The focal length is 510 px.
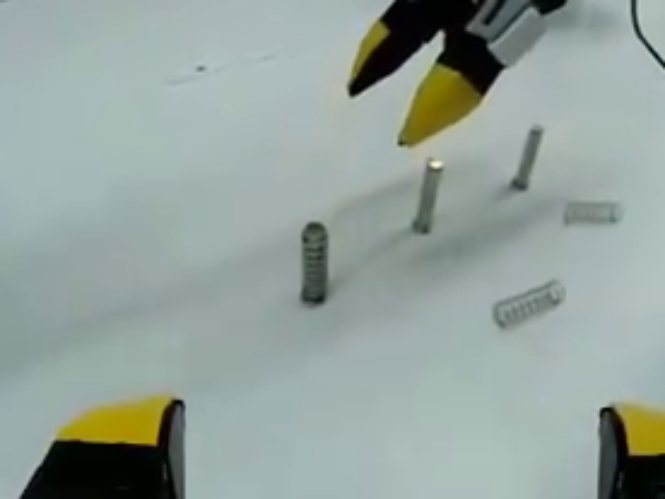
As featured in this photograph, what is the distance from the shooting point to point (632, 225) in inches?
14.90

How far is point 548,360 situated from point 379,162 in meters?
0.222

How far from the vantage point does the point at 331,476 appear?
0.234 meters

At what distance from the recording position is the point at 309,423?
0.256 metres

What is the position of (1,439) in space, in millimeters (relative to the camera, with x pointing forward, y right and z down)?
(226, -186, 111)

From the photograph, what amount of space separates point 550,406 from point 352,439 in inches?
4.41

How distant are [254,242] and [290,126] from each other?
0.159m

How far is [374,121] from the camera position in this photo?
0.478 meters

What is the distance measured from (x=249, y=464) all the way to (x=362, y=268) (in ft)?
0.499

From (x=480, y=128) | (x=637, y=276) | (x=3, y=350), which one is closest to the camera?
(x=3, y=350)

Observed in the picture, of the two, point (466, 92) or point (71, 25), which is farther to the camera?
point (71, 25)

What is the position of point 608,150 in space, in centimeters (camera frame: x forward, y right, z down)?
(46.6, 28.6, -9.7)

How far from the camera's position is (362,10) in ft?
2.410

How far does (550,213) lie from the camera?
38.8cm

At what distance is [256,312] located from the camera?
30.8cm

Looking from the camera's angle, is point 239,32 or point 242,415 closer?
point 242,415

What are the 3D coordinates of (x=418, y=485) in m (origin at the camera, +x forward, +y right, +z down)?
(0.231, 0.038, 0.118)

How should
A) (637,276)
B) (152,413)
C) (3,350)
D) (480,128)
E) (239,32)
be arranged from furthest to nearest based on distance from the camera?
(239,32) > (480,128) > (637,276) > (3,350) > (152,413)

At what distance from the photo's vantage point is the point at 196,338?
292mm

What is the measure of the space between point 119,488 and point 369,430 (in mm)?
192

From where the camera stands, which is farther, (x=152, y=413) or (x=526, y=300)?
(x=526, y=300)

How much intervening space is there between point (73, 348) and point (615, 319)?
13.67 inches

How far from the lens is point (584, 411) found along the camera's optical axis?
0.257 meters
